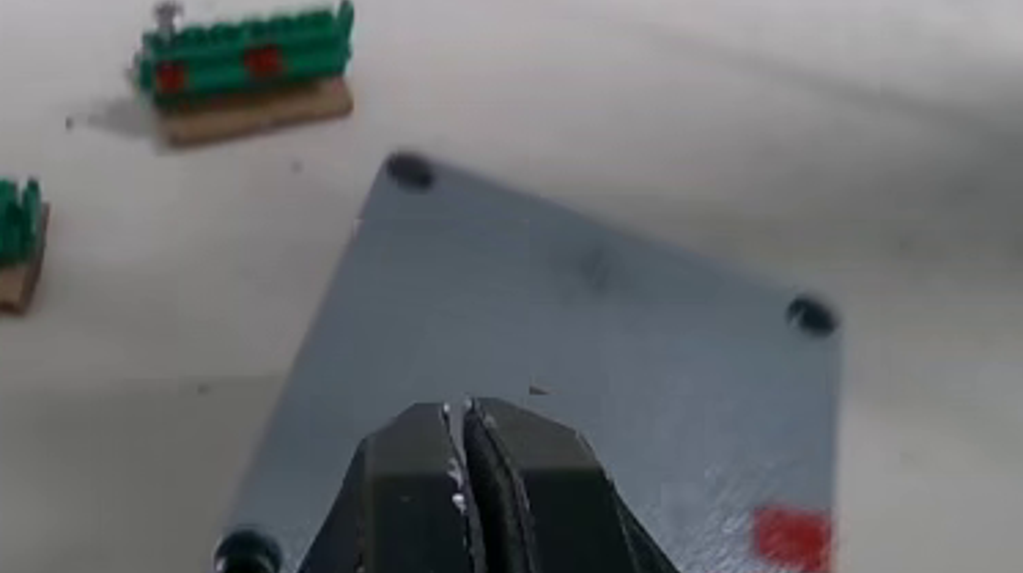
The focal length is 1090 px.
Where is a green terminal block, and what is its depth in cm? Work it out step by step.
Location: (248, 56)
Edges: (138, 56), (349, 50)
Span in pixels = √((349 - 138)² + (56 - 50)²) = 211 px
True span ≈ 4.7 cm
Distance = focal length · true span / span in pixels = 1090 · 4.7 / 211 = 24.3 cm
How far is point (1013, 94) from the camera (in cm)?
30.1
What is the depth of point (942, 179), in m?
0.272
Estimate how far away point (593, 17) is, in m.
0.285
